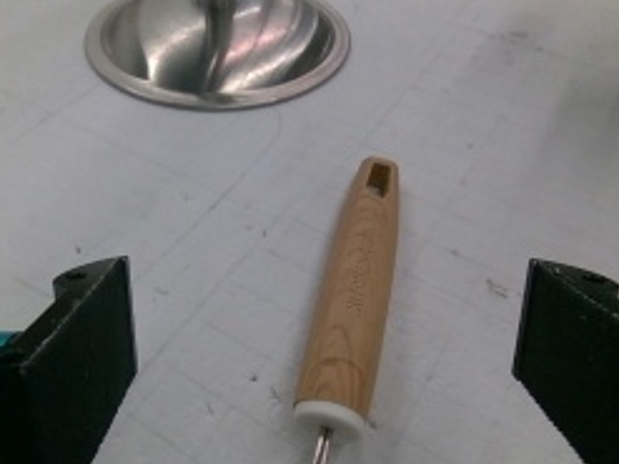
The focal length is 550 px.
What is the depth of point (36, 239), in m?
0.21
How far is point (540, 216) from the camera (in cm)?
22.7
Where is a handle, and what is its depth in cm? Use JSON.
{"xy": [337, 377], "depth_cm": 15.3}
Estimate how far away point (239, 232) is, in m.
0.21
